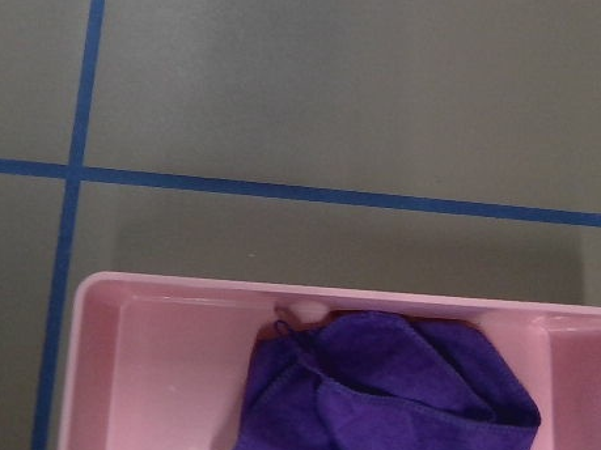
**Question:** is the spot at (18, 151) further away than 0.24 m from cam
**Answer:** Yes

**Question:** is the spot at (178, 30) further away than 0.2 m from cam
**Answer:** Yes

**Question:** is the spot at (176, 275) further away than 1 m from cam
**Answer:** No

**Question:** is the spot at (54, 28) further away than 0.2 m from cam
**Answer:** Yes

**Question:** is the spot at (441, 444) further away than 1 m from cam
**Answer:** No

**Question:** is the spot at (585, 66) further away than 1.1 m from cam
**Answer:** No

